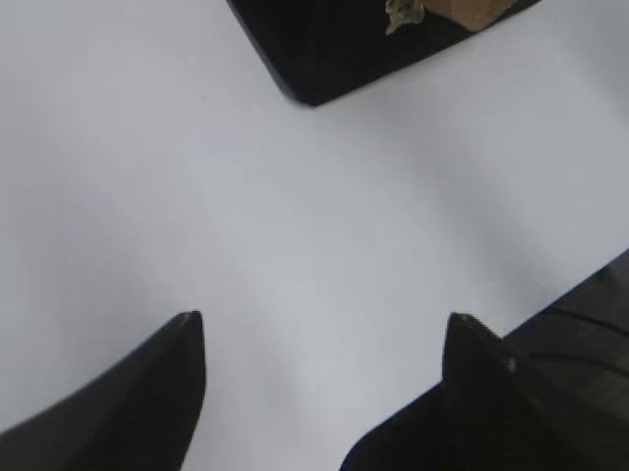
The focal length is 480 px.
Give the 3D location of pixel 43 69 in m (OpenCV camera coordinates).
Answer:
(-0.156, -0.087, 0.277)

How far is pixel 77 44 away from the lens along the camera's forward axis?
0.931 feet

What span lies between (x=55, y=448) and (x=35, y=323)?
0.207 metres

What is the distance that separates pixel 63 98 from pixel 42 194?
0.188 feet

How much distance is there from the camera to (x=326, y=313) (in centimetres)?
26.4

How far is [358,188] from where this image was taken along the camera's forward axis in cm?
28.6

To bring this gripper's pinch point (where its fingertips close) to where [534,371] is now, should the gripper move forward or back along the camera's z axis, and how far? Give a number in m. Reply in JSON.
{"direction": "back", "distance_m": 0.030}

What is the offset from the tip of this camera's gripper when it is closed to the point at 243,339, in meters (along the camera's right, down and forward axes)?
(-0.041, 0.029, 0.134)

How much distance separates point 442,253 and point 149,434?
222 mm

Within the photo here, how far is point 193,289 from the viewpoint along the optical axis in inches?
10.14

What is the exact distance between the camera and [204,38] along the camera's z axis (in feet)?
0.976

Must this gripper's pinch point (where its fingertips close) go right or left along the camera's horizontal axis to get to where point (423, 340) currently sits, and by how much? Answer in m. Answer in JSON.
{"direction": "right", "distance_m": 0.056}

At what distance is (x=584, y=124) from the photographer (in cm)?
32.6

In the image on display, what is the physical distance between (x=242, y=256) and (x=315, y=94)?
0.110 m

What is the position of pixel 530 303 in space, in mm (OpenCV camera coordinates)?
(124, 48, 282)

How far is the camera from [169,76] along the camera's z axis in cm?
28.7

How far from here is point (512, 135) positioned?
31.2 cm

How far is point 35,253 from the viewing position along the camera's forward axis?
25.1 centimetres

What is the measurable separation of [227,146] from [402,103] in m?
0.113

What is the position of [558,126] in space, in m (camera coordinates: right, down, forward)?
(0.159, -0.063, 0.321)

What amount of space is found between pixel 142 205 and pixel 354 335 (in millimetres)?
136

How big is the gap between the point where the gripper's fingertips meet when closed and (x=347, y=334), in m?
0.146
